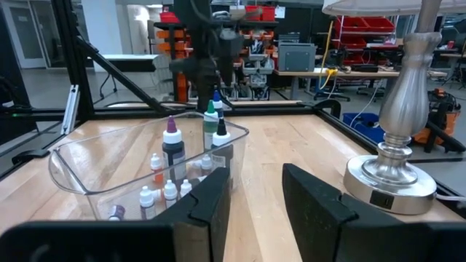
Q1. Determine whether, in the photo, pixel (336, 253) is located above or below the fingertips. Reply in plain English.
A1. In the photo, pixel (336, 253) is below the fingertips.

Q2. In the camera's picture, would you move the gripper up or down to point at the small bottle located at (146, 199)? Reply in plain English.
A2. It has to go down to point at the small bottle located at (146, 199).

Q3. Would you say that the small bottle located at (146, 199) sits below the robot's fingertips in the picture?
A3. Yes.

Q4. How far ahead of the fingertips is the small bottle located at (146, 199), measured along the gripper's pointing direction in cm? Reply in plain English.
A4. 11.2 centimeters forward.

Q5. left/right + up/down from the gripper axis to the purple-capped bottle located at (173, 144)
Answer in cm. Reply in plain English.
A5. In the end effector's frame, pointing the fingers straight at the purple-capped bottle located at (173, 144) calls for a shift of 9.3 centimeters to the left and 7.4 centimeters down.

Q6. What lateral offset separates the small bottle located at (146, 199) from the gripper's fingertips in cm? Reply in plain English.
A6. My estimate is 10.2 centimeters to the left.

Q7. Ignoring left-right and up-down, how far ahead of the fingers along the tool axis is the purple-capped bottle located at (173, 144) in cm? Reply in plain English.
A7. Roughly 20.2 centimeters.

